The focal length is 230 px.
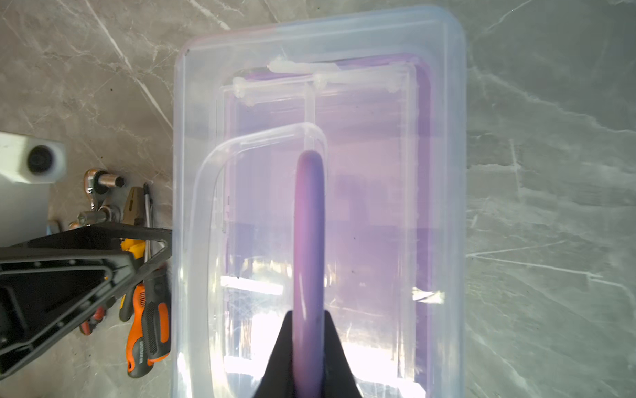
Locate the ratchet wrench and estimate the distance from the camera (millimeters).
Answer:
[100, 183], 290 millimeters

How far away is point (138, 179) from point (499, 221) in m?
0.407

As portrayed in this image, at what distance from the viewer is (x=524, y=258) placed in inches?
8.06

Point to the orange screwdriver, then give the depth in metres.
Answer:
(147, 330), 0.265 metres

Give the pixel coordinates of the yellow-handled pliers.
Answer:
(131, 245)

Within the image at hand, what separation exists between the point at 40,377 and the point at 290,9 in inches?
24.58

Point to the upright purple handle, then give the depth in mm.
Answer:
[309,222], 67 mm

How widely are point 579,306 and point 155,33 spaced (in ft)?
1.678

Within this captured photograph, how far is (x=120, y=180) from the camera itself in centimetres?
29.4

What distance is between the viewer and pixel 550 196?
199 millimetres

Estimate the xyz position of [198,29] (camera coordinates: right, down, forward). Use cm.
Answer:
(-14.6, -19.4, 26.8)

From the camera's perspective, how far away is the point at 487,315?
21.2cm

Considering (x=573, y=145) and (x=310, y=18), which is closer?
(x=573, y=145)

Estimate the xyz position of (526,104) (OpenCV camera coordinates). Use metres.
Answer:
(0.174, -0.074, 0.200)

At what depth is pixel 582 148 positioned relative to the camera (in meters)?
0.193

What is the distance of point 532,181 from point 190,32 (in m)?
0.387

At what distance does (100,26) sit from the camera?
30.4cm

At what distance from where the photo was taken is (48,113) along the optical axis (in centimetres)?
33.4

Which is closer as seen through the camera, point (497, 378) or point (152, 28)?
point (497, 378)

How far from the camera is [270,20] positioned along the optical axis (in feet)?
0.811

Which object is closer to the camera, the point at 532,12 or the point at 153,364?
the point at 532,12
